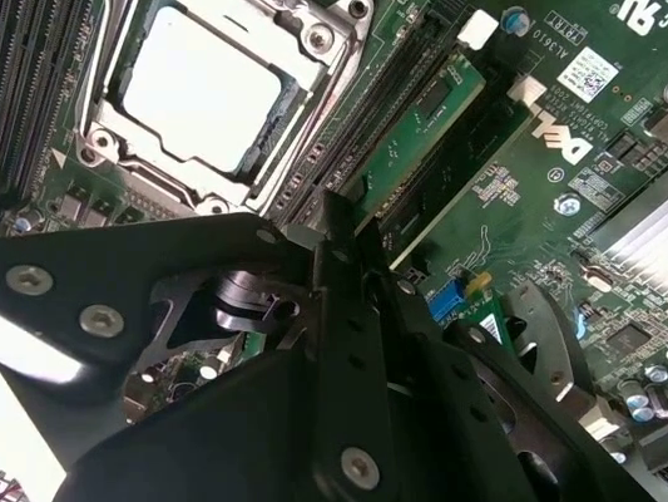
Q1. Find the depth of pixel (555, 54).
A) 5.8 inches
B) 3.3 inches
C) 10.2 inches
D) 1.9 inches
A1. A) 5.8 inches

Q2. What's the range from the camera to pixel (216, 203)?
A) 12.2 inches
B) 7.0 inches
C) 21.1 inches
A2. B) 7.0 inches

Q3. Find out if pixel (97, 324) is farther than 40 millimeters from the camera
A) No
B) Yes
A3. B) Yes

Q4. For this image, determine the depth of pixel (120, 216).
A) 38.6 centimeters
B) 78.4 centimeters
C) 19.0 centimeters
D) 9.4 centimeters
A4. C) 19.0 centimeters

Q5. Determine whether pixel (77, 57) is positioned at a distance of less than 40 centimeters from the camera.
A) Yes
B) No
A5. A) Yes

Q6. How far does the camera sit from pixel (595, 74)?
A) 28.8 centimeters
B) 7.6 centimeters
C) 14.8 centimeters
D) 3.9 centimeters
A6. C) 14.8 centimeters

